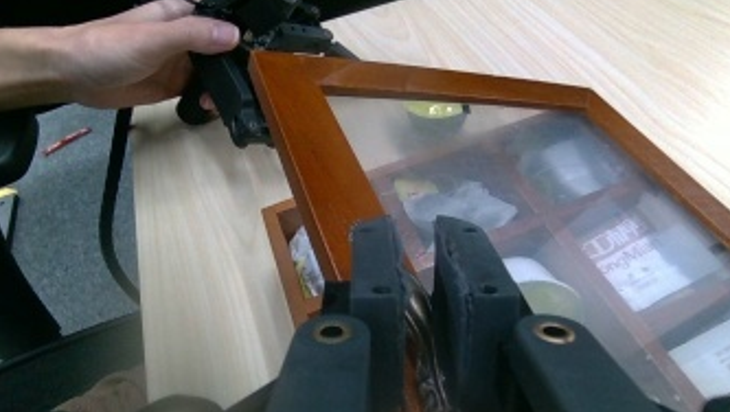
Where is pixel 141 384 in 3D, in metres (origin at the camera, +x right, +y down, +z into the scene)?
(-0.168, 0.134, 0.353)

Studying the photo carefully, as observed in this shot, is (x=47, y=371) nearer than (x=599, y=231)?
No

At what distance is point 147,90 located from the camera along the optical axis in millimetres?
332

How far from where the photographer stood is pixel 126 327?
0.441 meters

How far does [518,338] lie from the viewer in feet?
0.228

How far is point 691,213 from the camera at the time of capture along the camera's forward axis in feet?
0.781

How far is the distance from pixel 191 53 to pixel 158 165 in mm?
102

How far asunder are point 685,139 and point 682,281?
157 millimetres

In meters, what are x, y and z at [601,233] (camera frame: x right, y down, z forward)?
(0.115, 0.013, 0.228)

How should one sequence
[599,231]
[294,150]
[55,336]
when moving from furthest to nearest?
[55,336] → [599,231] → [294,150]

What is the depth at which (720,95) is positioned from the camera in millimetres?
345

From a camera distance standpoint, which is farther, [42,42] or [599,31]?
[599,31]

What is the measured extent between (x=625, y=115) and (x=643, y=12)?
0.148m

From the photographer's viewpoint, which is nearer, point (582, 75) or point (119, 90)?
point (119, 90)

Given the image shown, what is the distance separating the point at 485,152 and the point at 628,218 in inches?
3.07

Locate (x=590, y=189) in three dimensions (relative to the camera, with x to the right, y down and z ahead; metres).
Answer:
(0.118, -0.009, 0.248)

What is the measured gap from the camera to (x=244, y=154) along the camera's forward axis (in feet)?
1.192

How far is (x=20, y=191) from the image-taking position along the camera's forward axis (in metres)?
1.404

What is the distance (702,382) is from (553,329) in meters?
0.155

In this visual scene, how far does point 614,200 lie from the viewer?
0.244 metres

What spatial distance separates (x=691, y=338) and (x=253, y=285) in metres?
0.224

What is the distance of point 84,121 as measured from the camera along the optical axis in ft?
5.205

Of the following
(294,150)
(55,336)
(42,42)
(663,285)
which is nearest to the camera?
(294,150)
